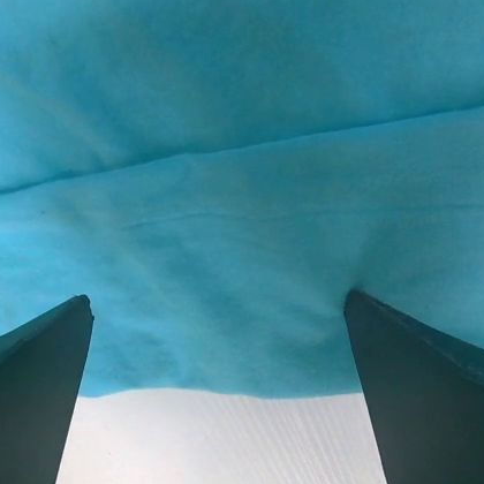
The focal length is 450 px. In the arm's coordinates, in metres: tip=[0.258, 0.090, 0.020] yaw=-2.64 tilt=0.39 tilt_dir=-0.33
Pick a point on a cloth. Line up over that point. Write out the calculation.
Cloth: pixel (222, 201)
Going straight down, the gripper lands at: (232, 271)
Gap right in the image ~ -0.004 m
Gap up in the image ~ 0.027 m
Image right, in the arm's axes = (cos(yaw), sin(yaw)) = (cos(-2.64), sin(-2.64)) = (-0.877, -0.481)
Image up, in the arm's axes = (-sin(yaw), cos(yaw)) = (0.481, -0.877)
Move = gap right * image right + gap up * image up = -0.004 * (-0.877, -0.481) + 0.027 * (0.481, -0.877) = (0.016, -0.022) m
New position = tip + move = (0.258, 0.090) + (0.016, -0.022) = (0.274, 0.068) m
Length of the move = sqrt(0.016**2 + (-0.022)**2) = 0.027 m
Lined up already (within 0.02 m)? 0.027 >= 0.02, so no
